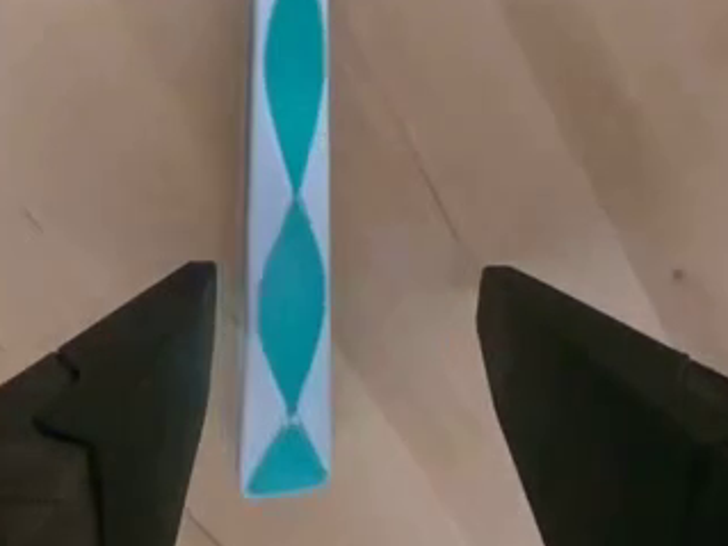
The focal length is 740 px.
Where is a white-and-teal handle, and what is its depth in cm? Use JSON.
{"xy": [286, 448], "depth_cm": 11.0}
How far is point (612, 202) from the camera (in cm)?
10.7
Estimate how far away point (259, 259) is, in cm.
10.3
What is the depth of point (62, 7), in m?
0.102
